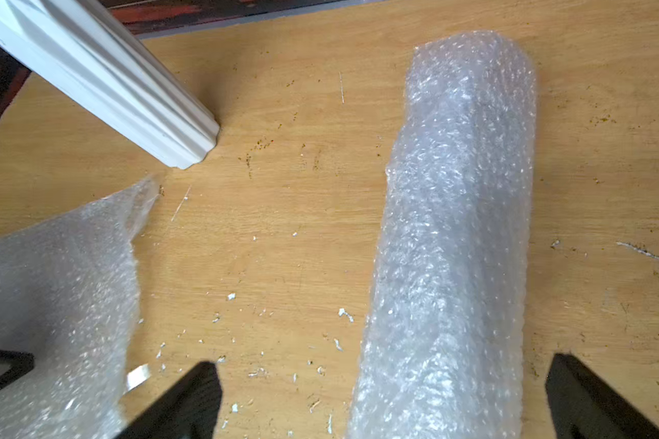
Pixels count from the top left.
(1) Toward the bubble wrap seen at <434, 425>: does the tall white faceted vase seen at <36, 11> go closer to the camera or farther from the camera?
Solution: closer
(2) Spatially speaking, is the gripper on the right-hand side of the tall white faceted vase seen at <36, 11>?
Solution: yes
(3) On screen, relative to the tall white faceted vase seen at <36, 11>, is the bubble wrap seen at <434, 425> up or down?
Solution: down
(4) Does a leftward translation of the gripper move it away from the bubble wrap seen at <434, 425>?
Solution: yes
